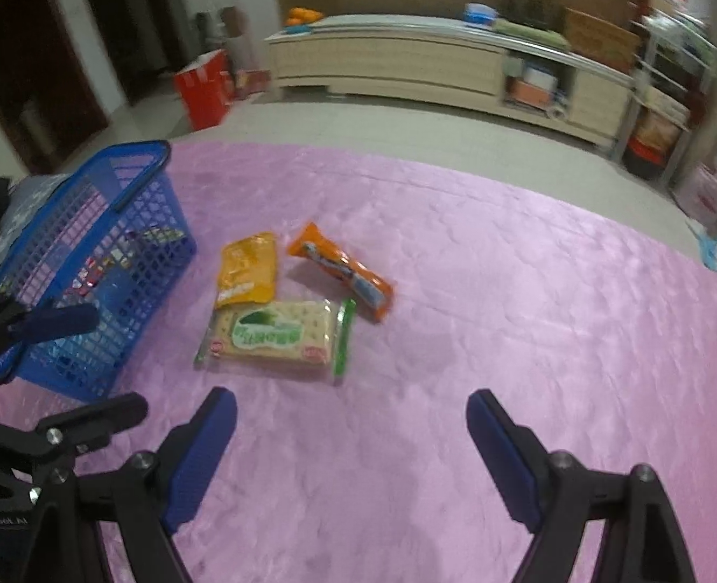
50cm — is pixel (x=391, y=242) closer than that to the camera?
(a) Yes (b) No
(a) Yes
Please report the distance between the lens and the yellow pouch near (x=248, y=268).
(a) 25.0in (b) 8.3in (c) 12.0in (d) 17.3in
(c) 12.0in
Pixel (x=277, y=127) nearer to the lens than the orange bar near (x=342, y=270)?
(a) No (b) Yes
(a) No
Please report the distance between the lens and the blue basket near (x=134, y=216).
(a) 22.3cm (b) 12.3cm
(a) 22.3cm
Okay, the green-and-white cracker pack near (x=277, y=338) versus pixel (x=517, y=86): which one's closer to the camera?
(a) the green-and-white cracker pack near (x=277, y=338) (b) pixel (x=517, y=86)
(a) the green-and-white cracker pack near (x=277, y=338)
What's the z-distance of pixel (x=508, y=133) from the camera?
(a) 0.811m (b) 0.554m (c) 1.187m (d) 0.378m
(c) 1.187m
